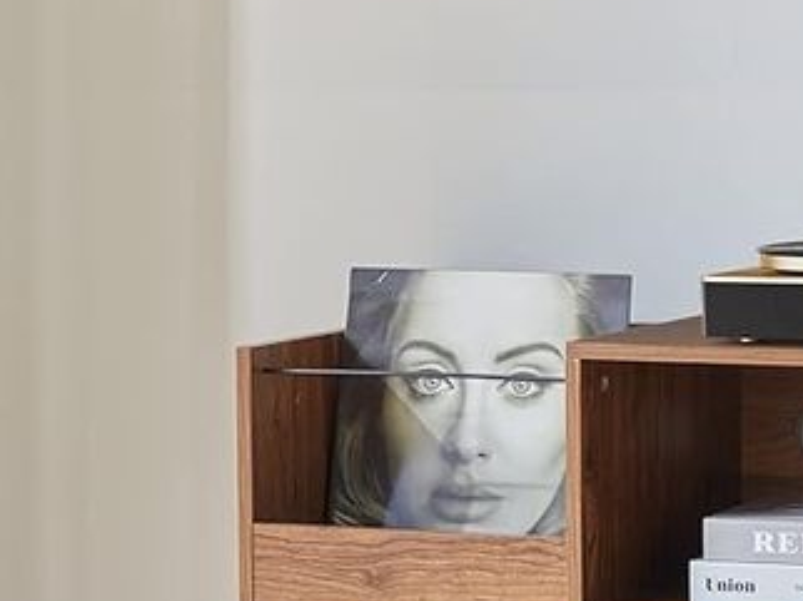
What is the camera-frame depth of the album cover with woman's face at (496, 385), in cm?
427.4
